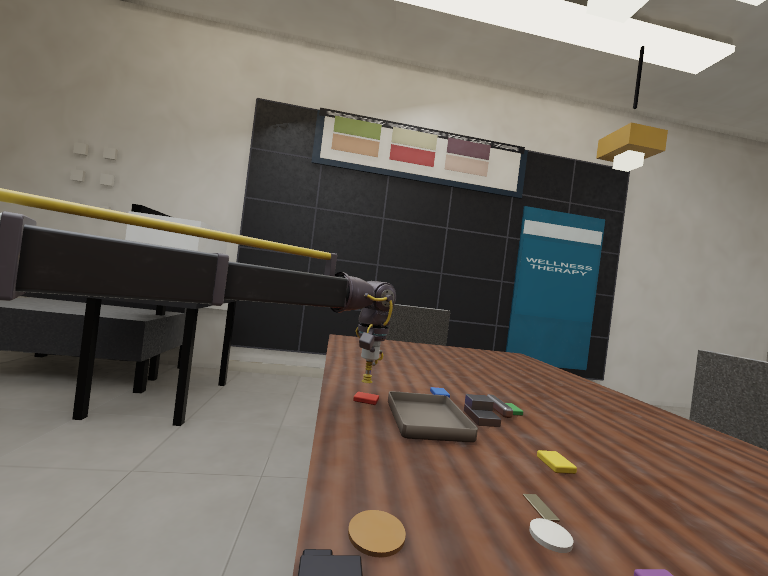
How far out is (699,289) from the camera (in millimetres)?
4094

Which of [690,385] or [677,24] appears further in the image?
[690,385]

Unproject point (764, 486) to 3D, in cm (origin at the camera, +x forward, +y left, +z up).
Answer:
(57.0, -65.0, -33.9)

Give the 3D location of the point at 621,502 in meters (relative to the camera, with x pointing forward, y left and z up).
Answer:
(0.467, -0.333, -0.300)

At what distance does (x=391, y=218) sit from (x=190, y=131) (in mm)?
2143

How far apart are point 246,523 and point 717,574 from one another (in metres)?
1.498

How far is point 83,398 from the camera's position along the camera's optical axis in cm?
200.4

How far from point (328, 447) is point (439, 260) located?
10.527ft

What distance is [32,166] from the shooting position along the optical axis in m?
3.084

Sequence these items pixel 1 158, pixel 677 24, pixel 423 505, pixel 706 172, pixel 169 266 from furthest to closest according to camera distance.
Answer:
pixel 706 172 → pixel 1 158 → pixel 677 24 → pixel 169 266 → pixel 423 505

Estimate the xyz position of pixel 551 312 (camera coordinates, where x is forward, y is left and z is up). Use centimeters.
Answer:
(376.7, -189.1, -27.7)

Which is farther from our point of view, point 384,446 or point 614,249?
point 614,249

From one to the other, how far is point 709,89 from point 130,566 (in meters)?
5.541

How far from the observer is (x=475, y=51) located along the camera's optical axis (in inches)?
127.80

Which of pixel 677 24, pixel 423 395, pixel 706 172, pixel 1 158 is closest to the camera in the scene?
pixel 423 395

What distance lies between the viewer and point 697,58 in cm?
287.1

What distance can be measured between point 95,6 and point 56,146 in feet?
4.481

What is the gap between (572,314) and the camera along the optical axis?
3.803m

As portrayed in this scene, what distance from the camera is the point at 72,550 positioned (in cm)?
113.3

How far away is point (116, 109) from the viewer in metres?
3.170

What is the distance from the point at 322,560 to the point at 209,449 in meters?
1.929

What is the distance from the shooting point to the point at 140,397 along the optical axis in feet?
7.979

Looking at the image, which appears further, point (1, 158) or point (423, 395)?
point (1, 158)
